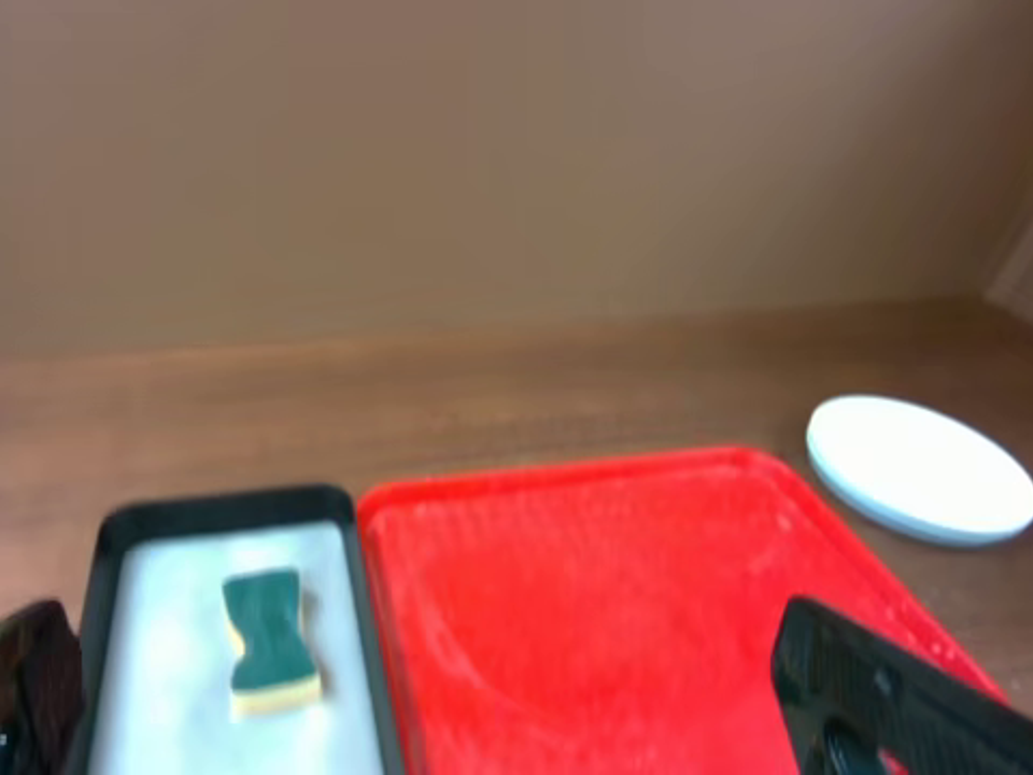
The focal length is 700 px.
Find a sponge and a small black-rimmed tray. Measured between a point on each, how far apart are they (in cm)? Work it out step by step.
Sponge: at (276, 681), depth ≈ 42.8 cm
Small black-rimmed tray: at (164, 728), depth ≈ 42.4 cm
Difference across the image ≈ 7.3 cm
Depth difference = 42.8 − 42.4 = 0.4 cm
Straight-line distance = √(difference across the image² + depth difference²) = √(7.3² + 0.4²) = 7.3 cm
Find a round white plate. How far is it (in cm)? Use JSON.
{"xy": [907, 463], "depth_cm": 65.9}
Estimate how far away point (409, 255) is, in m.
0.757
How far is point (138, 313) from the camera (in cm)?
72.8
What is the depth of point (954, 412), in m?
0.739
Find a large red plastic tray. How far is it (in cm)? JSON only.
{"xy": [586, 582], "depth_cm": 53.1}
